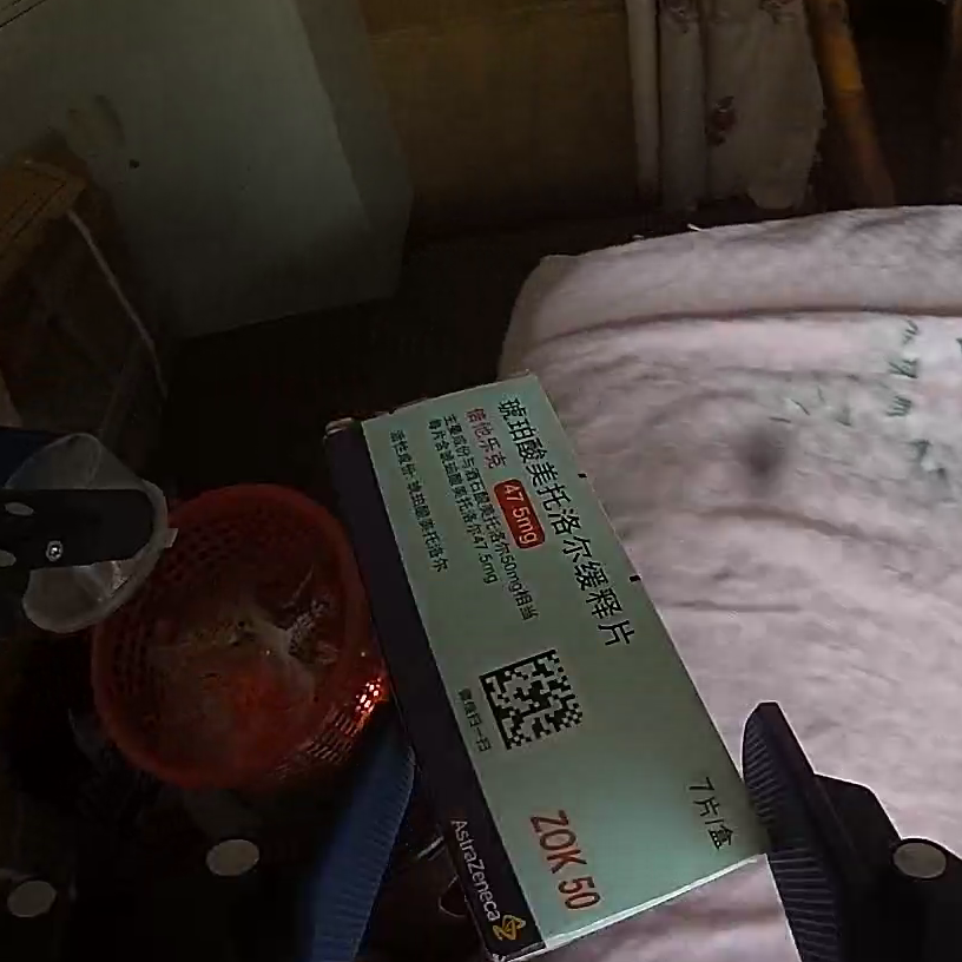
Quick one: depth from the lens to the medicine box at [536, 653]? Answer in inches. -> 4 in
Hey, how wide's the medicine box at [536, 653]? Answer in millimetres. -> 42 mm
